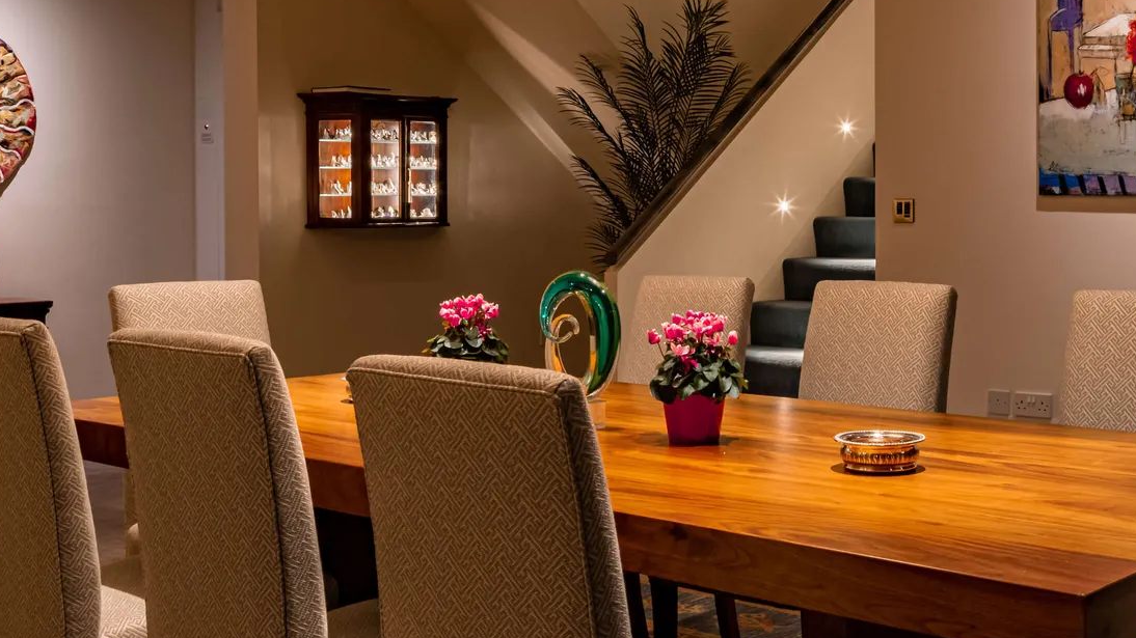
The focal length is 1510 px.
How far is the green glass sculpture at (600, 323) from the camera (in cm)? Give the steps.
Edges: (576, 269), (590, 396)
Physical span ~ 24.3 cm
Span in the image = sqrt((590 - 576)**2 + (396 - 269)**2) = 128 px
Distance = focal length * physical span / span in the image = 1510 * 24.3 / 128 = 286.7 cm
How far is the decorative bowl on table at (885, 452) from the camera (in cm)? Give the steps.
Edges: (834, 437), (925, 437)
Physical span ~ 14.4 cm
Span in the image = 925 - 834 = 91 px
Distance = focal length * physical span / span in the image = 1510 * 14.4 / 91 = 238.9 cm
